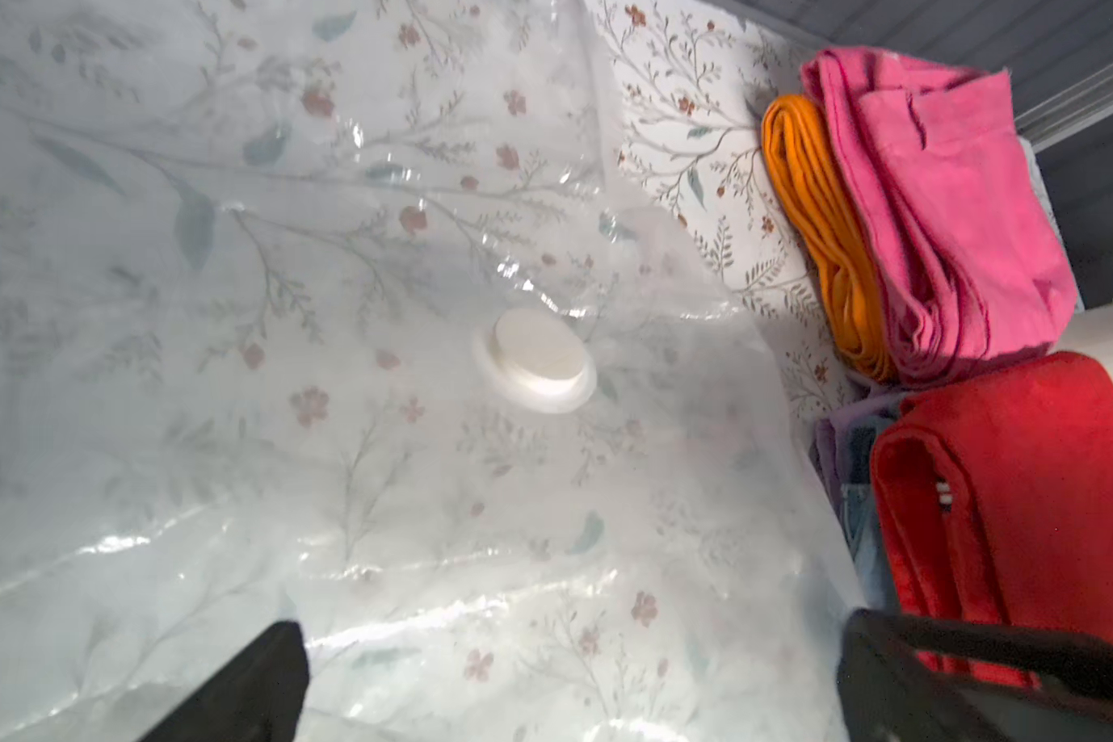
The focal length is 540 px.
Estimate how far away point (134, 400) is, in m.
0.218
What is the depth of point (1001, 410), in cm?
30.5
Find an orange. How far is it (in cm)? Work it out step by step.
Position in the image: (819, 235)
Endpoints: (777, 98), (881, 382)
Span in the image = √((881 − 777)² + (382 − 98)²) = 302 px
Physical span ≈ 21.6 cm
Depth = focal length × physical span ÷ span in the image = 540 × 21.6 ÷ 302 = 38.6 cm
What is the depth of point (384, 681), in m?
0.230
